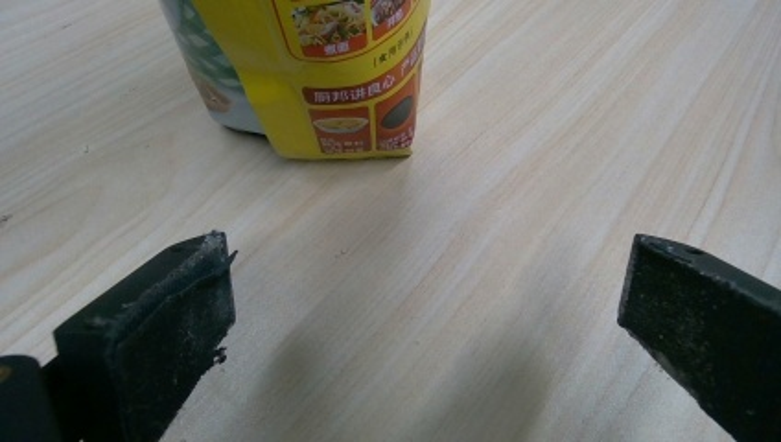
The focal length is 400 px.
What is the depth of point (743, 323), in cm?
6.3
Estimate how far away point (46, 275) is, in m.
0.125
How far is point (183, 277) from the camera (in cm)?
6.9
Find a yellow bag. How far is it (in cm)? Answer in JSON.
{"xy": [321, 59], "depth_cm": 9.0}
